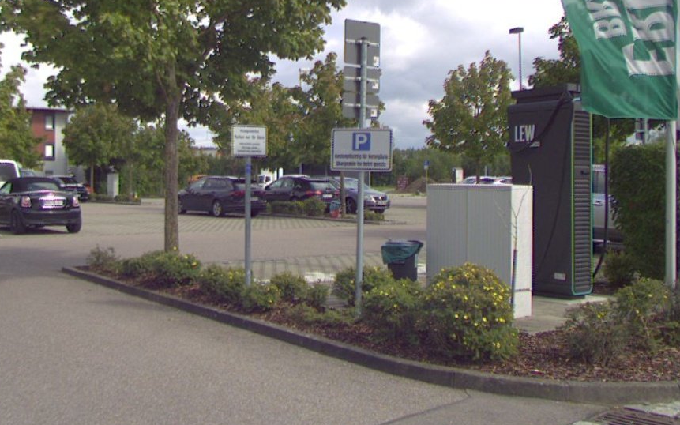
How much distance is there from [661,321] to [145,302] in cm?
525

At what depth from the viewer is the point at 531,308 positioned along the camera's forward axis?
8.26 m

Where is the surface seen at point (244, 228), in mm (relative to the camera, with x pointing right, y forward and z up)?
(-2622, 21068, -417)

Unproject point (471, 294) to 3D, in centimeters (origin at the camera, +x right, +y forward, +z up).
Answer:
(97, 620, -59)

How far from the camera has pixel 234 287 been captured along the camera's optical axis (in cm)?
830

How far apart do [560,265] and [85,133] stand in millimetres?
37048

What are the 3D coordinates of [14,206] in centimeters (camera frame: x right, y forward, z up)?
(-804, 1846, 11)

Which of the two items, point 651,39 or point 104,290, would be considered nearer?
point 651,39

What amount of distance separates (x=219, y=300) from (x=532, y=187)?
11.2ft

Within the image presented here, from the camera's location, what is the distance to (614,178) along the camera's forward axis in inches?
374

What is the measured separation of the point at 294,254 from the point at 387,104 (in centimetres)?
1344

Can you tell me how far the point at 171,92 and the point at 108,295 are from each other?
2.60 m

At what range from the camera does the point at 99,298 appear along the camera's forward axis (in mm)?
8960

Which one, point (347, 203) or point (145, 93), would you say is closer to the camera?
point (145, 93)

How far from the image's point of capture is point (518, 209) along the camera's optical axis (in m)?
8.10

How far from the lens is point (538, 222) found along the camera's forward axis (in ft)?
31.4

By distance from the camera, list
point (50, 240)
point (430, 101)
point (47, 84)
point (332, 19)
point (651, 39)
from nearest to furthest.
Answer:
point (651, 39), point (332, 19), point (47, 84), point (50, 240), point (430, 101)

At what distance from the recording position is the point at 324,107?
26.6m

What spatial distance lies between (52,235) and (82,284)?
8.09 meters

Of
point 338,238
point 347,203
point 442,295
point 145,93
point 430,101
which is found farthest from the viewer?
point 430,101

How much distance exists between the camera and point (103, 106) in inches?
459

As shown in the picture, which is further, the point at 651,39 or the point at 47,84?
the point at 47,84

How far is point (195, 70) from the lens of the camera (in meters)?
10.6
